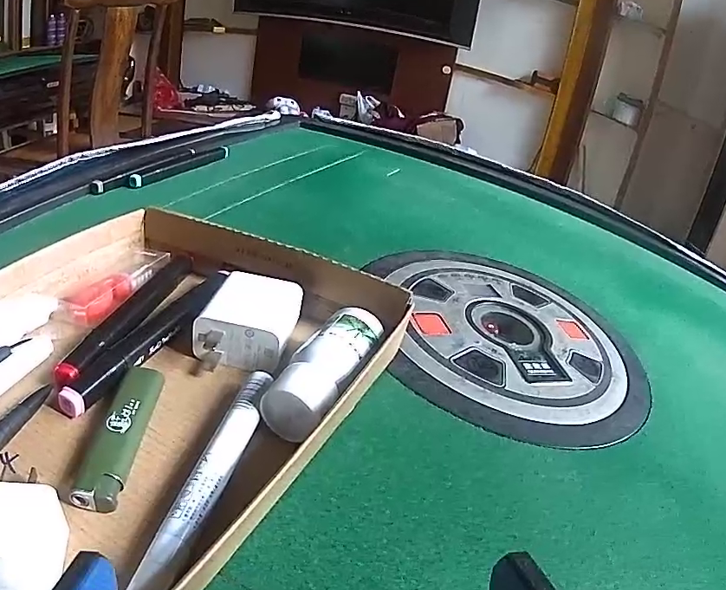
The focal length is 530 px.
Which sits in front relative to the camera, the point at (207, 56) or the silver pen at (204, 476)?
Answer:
The silver pen at (204, 476) sits closer.
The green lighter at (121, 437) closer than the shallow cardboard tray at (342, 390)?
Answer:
yes
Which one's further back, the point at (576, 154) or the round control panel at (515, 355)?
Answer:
The point at (576, 154) is farther.
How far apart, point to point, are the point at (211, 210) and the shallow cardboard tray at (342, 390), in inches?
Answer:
~11.2 in
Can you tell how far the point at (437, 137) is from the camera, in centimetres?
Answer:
About 242.0 cm.
